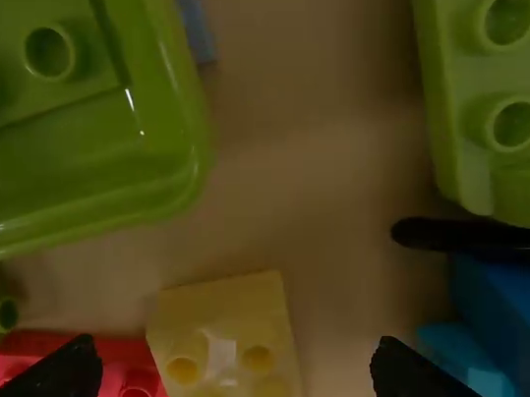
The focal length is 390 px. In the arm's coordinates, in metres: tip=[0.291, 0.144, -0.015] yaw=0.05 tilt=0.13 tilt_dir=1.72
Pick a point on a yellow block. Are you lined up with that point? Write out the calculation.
Yellow block: at (234, 359)
Spot straight below the gripper: (234, 358)
Gap right in the image ~ 0.000 m
Gap up in the image ~ 0.004 m
Image right, in the arm's axes = (cos(yaw), sin(yaw)) = (cos(0.05), sin(0.05)) = (0.999, 0.050)
Image up, in the arm's axes = (-sin(yaw), cos(yaw)) = (-0.050, 0.999)
Move = gap right * image right + gap up * image up = 0.000 * (0.999, 0.050) + 0.004 * (-0.050, 0.999) = (0.000, 0.004) m
New position = tip + move = (0.291, 0.144) + (0.000, 0.004) = (0.291, 0.148) m
Distance to move = sqrt(0.000**2 + 0.004**2) = 0.004 m
Lined up (within 0.02 m)? 0.004 < 0.02, so yes
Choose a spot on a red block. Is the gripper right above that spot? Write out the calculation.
Red block: at (121, 382)
Spot straight below the gripper: (234, 358)
Gap right in the image ~ -0.030 m
Gap up in the image ~ -0.010 m
Image right, in the arm's axes = (cos(yaw), sin(yaw)) = (cos(0.05), sin(0.05)) = (0.999, 0.050)
Image up, in the arm's axes = (-sin(yaw), cos(yaw)) = (-0.050, 0.999)
Move = gap right * image right + gap up * image up = -0.030 * (0.999, 0.050) + (-0.010) * (-0.050, 0.999) = (-0.029, -0.011) m
New position = tip + move = (0.291, 0.144) + (-0.029, -0.011) = (0.262, 0.133) m
Distance to move = sqrt((-0.029)**2 + (-0.011)**2) = 0.031 m
Lined up (within 0.02 m)? 0.031 >= 0.02, so no
